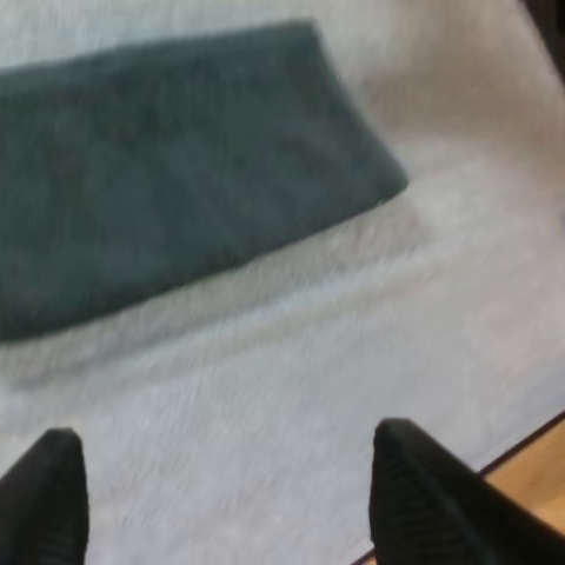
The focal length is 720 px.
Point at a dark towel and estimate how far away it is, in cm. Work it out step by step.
Location: (98, 183)
Opposite edges: (115, 51), (194, 280)
Span in the image = sqrt((194 - 115)^2 + (280 - 51)^2) = 242 px
True span ≈ 14.3 cm
Depth = focal length * true span / span in the image = 720 * 14.3 / 242 = 42.5 cm
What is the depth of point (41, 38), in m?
0.400
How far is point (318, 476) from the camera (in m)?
0.406
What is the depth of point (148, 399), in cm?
37.1
